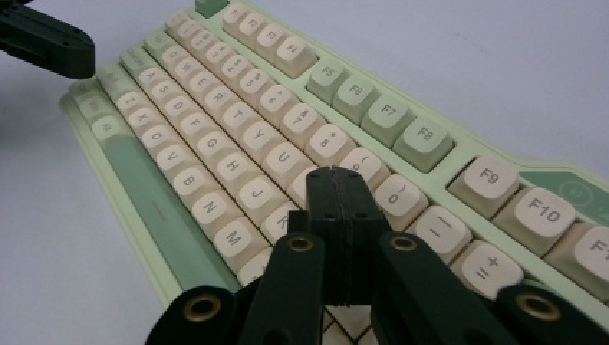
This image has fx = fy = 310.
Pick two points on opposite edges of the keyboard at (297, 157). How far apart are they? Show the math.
Physical span ~ 24.2 cm
Opposite edges: (82, 145), (593, 175)
Span in pixels = sqrt((593 - 82)**2 + (175 - 145)**2) = 512 px
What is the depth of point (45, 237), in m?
0.17
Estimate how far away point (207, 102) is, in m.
0.17
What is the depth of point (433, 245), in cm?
10.6
